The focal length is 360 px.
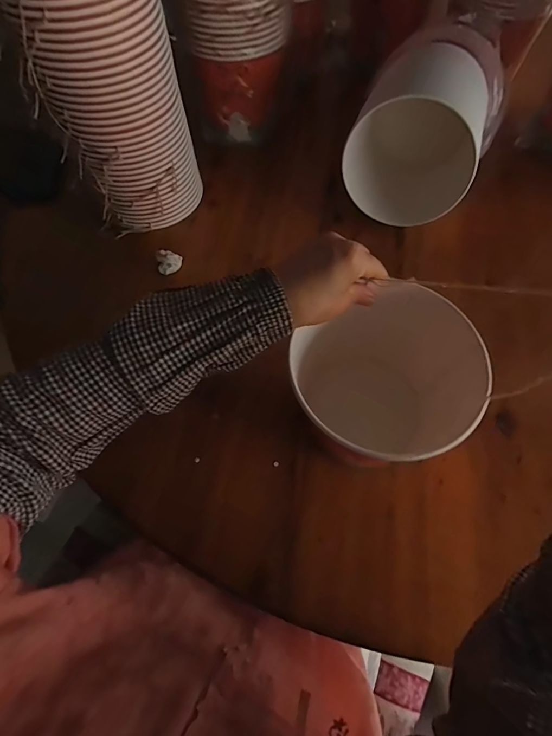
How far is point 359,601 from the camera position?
13.55 inches

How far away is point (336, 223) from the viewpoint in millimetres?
562

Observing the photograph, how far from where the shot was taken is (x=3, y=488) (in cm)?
23.3

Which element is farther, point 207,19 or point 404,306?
point 207,19

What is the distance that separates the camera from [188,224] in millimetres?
570

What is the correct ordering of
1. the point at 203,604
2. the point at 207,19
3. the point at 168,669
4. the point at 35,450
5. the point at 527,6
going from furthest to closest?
1. the point at 527,6
2. the point at 207,19
3. the point at 203,604
4. the point at 168,669
5. the point at 35,450

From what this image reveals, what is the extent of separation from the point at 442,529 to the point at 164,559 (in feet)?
1.187

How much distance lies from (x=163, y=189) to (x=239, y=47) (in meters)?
0.226

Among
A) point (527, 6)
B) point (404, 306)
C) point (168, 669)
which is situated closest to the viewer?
point (168, 669)

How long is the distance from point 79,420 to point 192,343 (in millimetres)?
100

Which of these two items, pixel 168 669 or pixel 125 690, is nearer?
pixel 125 690

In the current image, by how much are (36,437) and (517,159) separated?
0.790 meters

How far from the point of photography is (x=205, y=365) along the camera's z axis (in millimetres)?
274

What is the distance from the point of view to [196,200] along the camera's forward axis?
0.577 meters

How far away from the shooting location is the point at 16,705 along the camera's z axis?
21.0 cm

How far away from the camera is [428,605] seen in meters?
0.335

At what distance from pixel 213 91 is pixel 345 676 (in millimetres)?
816

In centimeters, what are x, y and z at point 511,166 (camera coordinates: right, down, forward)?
(40.3, -34.5, 61.9)

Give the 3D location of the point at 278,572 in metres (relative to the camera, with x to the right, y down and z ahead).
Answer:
(0.003, 0.201, 0.354)

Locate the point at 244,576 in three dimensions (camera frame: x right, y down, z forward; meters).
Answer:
(-0.030, 0.202, 0.349)

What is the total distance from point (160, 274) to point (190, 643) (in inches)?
17.09

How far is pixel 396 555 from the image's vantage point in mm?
357

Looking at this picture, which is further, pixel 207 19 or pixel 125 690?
pixel 207 19
